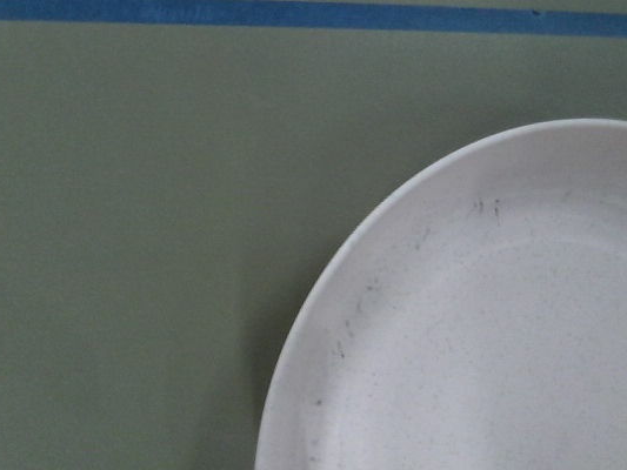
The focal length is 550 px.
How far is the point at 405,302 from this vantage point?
7.21 inches

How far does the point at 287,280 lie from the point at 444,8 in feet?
0.383

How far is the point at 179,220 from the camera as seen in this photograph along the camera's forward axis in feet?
0.597

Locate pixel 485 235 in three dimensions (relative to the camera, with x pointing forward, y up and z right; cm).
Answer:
(19.0, 0.0, 5.9)

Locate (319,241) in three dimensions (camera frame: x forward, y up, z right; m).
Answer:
(0.191, -0.002, 0.002)

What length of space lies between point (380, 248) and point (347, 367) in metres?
0.039

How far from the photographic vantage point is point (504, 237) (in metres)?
0.192

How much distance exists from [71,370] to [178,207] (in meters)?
0.062

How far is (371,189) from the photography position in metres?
0.196

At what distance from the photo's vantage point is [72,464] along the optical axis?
0.565 feet

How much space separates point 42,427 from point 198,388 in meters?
0.049

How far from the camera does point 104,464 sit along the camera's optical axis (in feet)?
0.572

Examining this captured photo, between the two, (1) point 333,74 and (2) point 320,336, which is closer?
(2) point 320,336

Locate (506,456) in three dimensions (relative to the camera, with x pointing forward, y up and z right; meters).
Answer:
(0.189, -0.075, 0.065)

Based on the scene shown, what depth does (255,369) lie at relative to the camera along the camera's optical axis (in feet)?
0.607

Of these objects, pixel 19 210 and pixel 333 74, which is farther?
pixel 333 74

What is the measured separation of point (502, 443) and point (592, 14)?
166mm

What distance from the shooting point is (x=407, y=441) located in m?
0.183

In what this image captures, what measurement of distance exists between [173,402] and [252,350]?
30mm

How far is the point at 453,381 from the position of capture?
187 mm
